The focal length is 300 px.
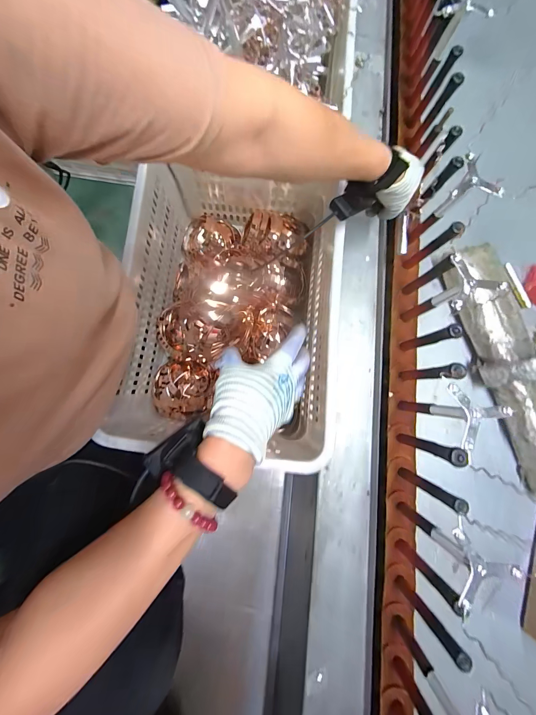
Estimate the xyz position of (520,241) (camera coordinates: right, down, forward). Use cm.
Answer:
(56.4, -27.2, 68.7)

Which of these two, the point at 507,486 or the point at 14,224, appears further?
the point at 507,486

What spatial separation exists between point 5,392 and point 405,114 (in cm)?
78.1

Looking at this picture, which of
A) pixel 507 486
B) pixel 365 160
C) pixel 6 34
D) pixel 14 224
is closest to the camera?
pixel 6 34

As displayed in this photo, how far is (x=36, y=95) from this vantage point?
11.8cm

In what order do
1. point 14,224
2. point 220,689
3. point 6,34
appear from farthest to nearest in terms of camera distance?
point 220,689
point 14,224
point 6,34

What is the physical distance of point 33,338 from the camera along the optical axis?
7.12 inches

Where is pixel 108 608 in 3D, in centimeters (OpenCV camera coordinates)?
(-11.9, 17.9, 23.2)

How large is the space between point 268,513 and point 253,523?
41 mm

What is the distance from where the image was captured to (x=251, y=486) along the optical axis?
0.707m

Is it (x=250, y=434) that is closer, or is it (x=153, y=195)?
(x=250, y=434)

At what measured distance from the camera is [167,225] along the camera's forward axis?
0.567 meters

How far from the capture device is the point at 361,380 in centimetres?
55.0

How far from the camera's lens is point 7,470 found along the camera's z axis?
0.687ft

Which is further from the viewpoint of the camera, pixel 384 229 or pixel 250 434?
pixel 384 229

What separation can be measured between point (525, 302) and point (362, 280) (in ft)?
0.971

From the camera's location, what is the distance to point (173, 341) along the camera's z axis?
57.8cm

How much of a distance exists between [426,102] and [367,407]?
579 mm

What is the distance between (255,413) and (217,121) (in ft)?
0.805

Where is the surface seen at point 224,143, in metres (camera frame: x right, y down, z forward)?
(-0.035, -0.171, 0.212)

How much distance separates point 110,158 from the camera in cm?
17.5

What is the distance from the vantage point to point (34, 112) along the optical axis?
0.125 metres

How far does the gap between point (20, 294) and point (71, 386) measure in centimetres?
10.9
